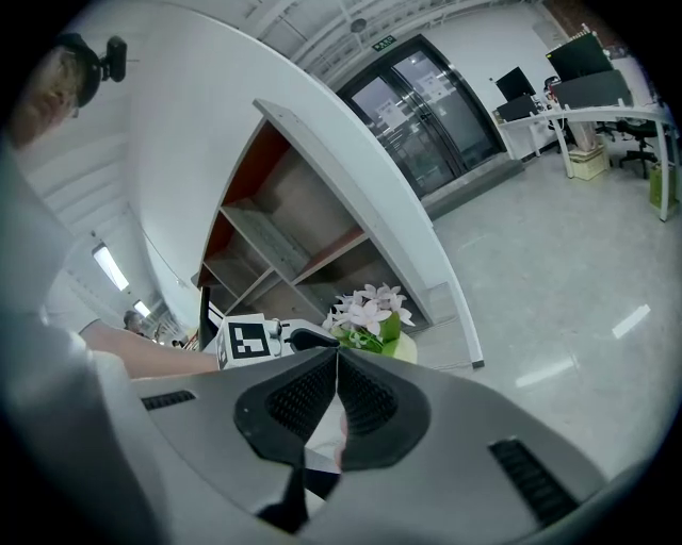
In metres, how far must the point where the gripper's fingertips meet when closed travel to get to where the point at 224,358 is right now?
0.161

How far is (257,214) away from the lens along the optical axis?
0.417m

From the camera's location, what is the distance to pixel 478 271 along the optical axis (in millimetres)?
1120

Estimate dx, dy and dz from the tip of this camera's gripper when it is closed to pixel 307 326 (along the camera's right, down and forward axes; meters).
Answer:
(-0.057, 0.053, 0.181)

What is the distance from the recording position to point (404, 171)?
8.197 ft

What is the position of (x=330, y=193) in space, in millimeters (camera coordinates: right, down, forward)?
(-28, -194, 384)

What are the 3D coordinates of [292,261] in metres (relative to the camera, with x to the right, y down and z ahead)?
(-0.141, -0.024, 0.448)

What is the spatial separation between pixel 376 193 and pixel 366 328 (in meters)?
0.304

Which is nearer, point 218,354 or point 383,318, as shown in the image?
point 218,354

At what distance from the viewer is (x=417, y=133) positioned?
2077mm

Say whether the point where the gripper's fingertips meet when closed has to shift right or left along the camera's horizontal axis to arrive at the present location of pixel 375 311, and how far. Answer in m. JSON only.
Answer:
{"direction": "right", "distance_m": 0.067}

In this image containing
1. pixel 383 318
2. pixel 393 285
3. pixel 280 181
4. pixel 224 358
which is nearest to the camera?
pixel 224 358

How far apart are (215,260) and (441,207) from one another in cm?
290.1

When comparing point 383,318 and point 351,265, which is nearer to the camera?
point 383,318

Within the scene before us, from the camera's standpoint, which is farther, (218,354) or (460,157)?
(460,157)

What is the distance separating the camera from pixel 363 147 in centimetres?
31.2

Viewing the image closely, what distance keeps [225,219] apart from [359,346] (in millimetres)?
506

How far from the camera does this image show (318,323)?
73.9cm

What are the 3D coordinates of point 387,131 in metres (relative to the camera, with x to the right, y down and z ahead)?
(0.779, -2.376, 2.201)

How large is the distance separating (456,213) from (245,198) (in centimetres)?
264.5

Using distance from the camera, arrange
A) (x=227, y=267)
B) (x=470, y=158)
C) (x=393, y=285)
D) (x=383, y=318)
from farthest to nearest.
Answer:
(x=470, y=158) → (x=227, y=267) → (x=393, y=285) → (x=383, y=318)

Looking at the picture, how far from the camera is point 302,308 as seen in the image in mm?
711

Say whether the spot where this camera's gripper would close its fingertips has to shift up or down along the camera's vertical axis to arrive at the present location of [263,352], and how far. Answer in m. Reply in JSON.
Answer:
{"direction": "down", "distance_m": 0.058}

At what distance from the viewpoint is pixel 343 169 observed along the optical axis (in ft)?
1.085

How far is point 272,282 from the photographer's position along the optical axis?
0.616 m

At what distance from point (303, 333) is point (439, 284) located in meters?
0.405

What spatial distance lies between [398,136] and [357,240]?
307.7 centimetres
